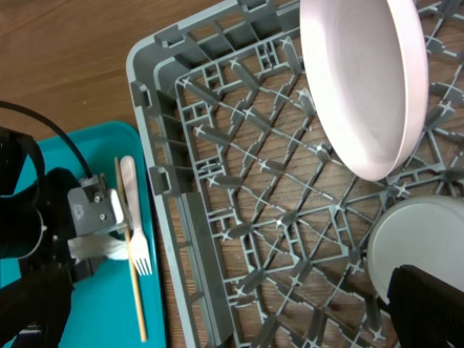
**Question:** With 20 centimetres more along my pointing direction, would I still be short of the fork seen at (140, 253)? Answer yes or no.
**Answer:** yes

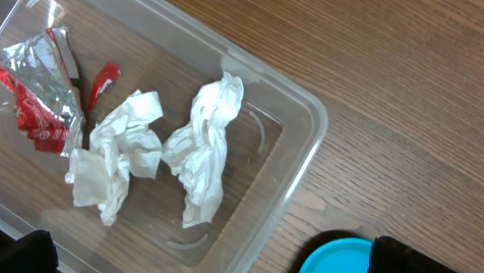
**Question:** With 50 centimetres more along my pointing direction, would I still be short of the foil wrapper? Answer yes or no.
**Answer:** no

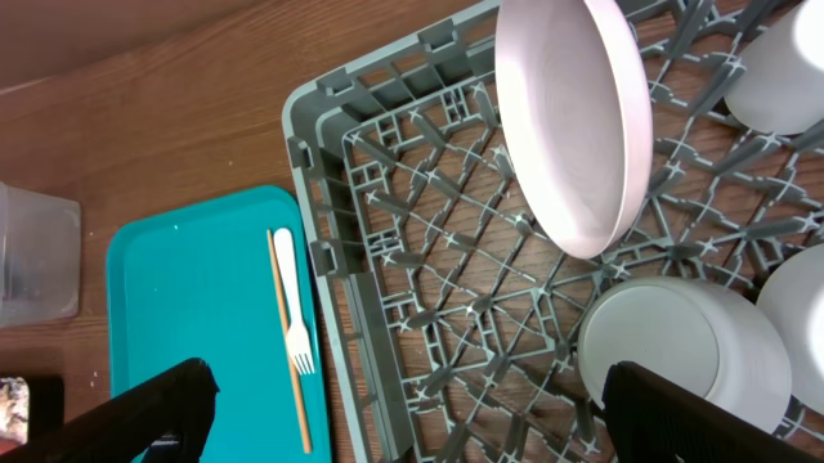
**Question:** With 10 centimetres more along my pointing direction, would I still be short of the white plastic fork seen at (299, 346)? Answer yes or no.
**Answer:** yes

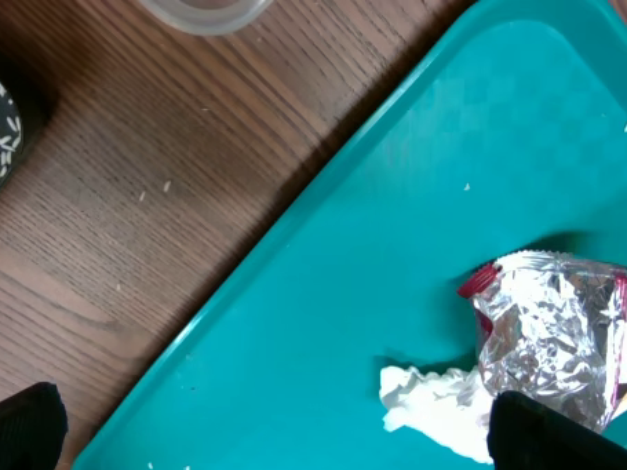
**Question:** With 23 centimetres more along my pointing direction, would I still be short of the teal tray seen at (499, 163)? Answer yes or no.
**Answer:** no

